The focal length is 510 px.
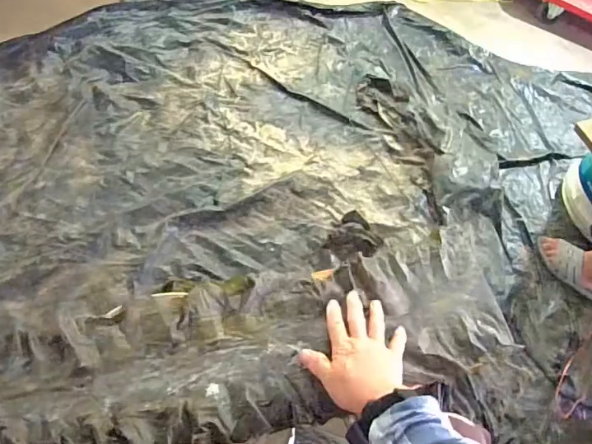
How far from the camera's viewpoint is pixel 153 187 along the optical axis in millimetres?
1160

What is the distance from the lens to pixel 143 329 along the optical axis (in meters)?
0.565

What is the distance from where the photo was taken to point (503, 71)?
176.0 cm

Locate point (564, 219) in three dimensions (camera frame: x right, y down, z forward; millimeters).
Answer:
(831, -30, 1388)

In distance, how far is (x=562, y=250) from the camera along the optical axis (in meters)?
1.232

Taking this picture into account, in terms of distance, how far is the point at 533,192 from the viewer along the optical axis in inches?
55.87

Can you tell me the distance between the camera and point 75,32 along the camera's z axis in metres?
1.484

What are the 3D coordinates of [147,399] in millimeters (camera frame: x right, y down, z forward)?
(-160, 196, 517)

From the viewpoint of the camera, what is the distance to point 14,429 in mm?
458

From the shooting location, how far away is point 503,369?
41.99 inches

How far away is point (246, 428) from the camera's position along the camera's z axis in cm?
52.2

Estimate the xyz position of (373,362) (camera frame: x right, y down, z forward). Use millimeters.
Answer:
(89, 150, 539)

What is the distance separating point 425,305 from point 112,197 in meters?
0.788
